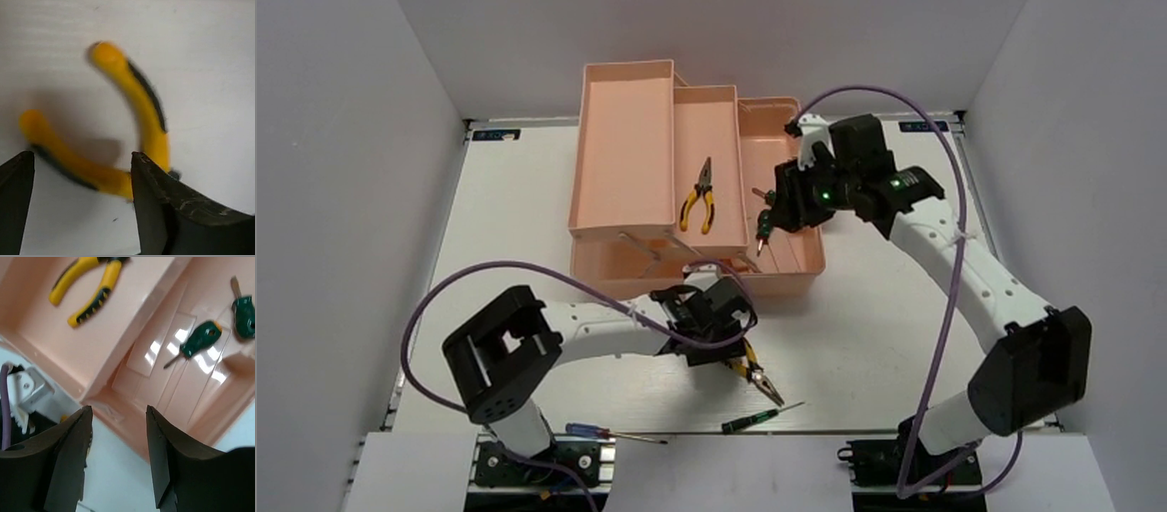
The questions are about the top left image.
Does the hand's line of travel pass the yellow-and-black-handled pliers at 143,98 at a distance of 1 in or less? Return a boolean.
false
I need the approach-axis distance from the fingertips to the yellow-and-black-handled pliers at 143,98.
17 mm more.
